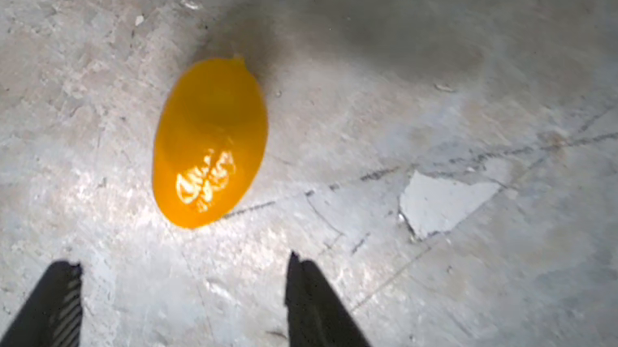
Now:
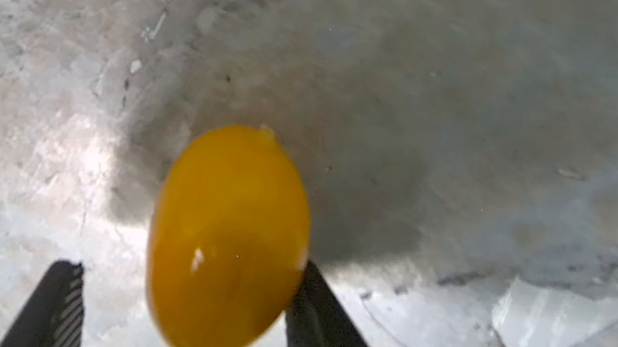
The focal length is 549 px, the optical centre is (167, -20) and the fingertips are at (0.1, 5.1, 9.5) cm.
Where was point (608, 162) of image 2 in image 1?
[470, 78]
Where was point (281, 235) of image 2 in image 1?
[248, 143]
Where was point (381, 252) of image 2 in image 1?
[318, 156]
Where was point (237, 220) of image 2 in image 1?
[215, 134]
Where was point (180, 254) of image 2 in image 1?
[173, 163]
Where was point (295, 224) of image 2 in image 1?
[258, 135]
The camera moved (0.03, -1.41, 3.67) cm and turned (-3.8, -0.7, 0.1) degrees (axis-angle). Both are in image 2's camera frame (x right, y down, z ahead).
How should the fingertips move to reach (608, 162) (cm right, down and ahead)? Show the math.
In image 1: (470, 78)
Lens distortion: small
With the camera's turn undone = (470, 78) rotated by (3.8, 0.7, -0.1) degrees = (476, 41)
Parallax in x = 476 - 608 = -132 px
Pixels from centre = 476 - 167 = 309 px
Depth = (focal length · move right - pixels from centre · move ahead) / parallax = (549 · 0.03 - 309 · 3.67) / (-132) = (16.47 - 1134.03) / (-132) = -1117.56 / (-132) = 8.5 cm
Right of the camera ≈ 6.9 cm
Down from the camera ≈ 2.6 cm
From the fingertips = (right, down, depth) - fingertips = (6.9, 2.6, 8.5) - (0.1, 5.1, 9.5) = (6.8, -2.5, -1.0) cm
Between the fingers? no
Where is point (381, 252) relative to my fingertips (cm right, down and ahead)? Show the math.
In image 1: (318, 156)
Lens distortion: small
With the camera's turn undone = (318, 156) rotated by (3.8, 0.7, -0.1) degrees = (323, 117)
Parallax in y = 117 - 252 = -135 px
Pixels from centre = 117 - (-20) = 137 px
Depth = (focal length · move down - pixels from centre · move ahead) / parallax = (549 · (-1.41) - 137 · 3.67) / (-135) = (-774.09 - 502.79) / (-135) = -1276.88 / (-135) = 9.5 cm
Right of the camera ≈ 3.7 cm
Down from the camera ≈ 4.4 cm
From the fingertips = (right, down, depth) - fingertips = (3.7, 4.4, 9.5) - (0.1, 5.1, 9.5) = (3.6, -0.7, 0.0) cm
Between the fingers? maybe
